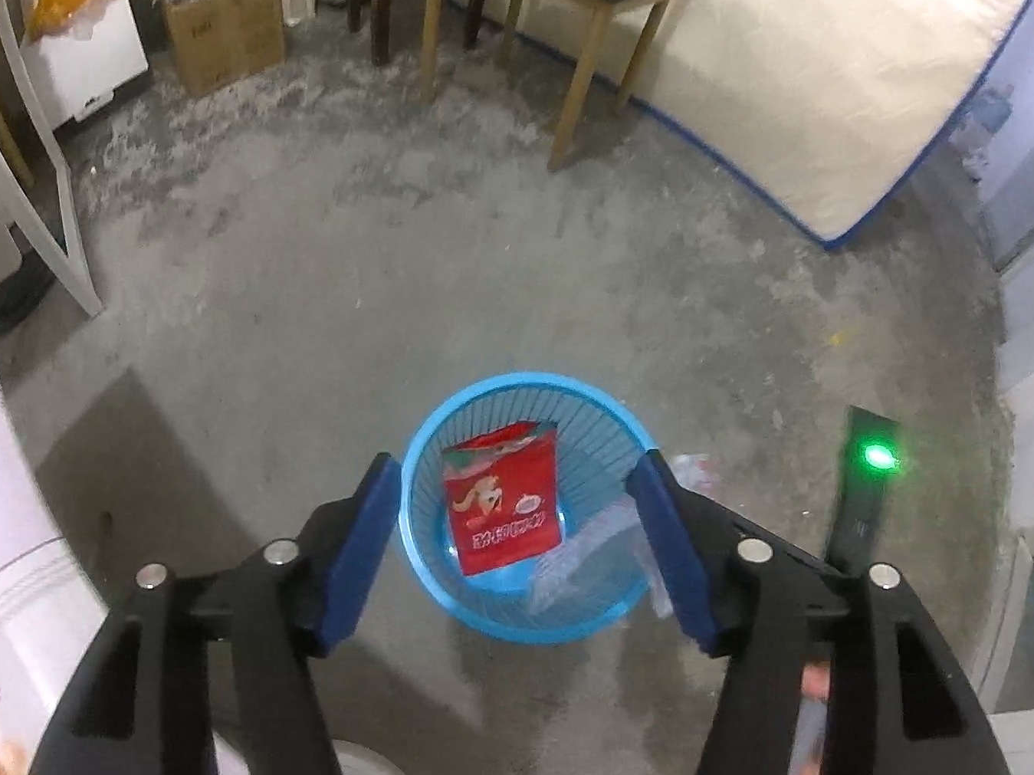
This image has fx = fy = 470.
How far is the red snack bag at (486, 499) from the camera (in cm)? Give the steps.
Physical size ~ 12.7 cm
Endpoints: (446, 506), (555, 489)
Size in pixels = sqrt((555 - 446)**2 + (506 - 489)**2) = 110 px
Depth = focal length * physical size / size in pixels = 470 * 12.7 / 110 = 54.3 cm
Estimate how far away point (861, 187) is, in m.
0.83
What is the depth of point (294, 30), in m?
1.05
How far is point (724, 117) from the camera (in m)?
0.95
